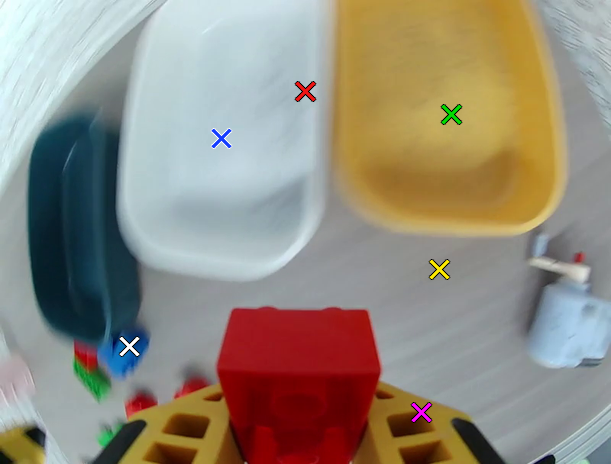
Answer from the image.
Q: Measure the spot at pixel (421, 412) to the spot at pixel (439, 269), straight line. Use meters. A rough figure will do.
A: 0.19
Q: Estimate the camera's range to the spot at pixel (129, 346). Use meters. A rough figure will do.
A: 0.28
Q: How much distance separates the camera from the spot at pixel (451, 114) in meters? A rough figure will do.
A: 0.23
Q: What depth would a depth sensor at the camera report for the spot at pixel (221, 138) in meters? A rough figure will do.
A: 0.27
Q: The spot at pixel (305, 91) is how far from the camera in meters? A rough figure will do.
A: 0.25
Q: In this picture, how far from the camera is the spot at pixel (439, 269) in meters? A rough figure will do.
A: 0.24
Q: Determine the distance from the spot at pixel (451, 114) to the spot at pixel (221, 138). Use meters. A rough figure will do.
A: 0.20
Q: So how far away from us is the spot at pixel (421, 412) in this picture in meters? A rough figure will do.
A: 0.07
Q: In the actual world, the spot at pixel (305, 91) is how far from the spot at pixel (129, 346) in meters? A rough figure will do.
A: 0.30
